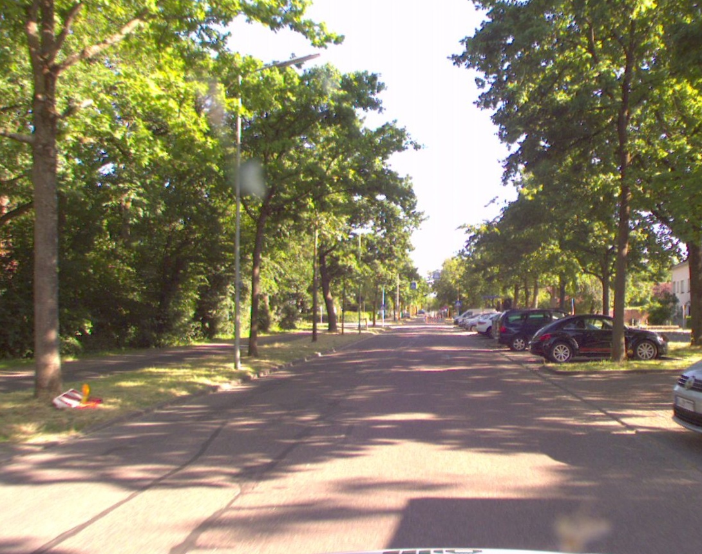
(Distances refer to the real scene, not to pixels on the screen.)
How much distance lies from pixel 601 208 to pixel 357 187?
9379mm

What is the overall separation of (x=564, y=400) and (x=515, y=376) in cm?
442

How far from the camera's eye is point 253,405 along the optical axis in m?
11.4

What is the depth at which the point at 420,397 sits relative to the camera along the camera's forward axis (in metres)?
11.2

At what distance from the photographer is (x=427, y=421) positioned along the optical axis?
8.75m

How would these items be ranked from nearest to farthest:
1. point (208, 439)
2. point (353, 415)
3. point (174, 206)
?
point (208, 439) < point (353, 415) < point (174, 206)

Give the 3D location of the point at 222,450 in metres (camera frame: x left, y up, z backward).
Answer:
(1.44, -1.99, -7.39)

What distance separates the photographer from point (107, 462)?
709 cm

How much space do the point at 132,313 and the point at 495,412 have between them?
2292 centimetres

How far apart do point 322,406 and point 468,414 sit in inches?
110

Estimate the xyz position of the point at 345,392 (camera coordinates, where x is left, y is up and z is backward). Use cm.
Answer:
(4, -233, -1272)

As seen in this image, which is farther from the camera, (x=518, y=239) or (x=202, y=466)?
(x=518, y=239)

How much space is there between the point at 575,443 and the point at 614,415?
222 centimetres

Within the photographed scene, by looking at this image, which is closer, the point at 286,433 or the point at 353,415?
the point at 286,433

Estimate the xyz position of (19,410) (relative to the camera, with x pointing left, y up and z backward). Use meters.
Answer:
(4.93, -2.01, -10.02)

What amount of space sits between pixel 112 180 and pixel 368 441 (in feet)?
61.5

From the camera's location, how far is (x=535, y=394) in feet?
36.9

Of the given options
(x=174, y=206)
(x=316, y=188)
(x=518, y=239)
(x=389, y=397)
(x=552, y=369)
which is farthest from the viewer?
(x=518, y=239)

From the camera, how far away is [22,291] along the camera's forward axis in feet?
85.1

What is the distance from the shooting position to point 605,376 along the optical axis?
1419cm

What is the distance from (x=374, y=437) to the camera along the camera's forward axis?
7723 millimetres

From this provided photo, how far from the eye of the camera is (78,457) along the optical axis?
744 centimetres

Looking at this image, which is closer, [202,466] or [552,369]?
[202,466]
